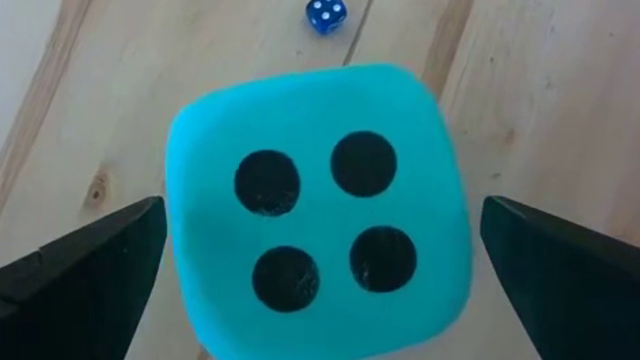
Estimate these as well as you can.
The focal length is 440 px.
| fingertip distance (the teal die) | 0.4 cm |
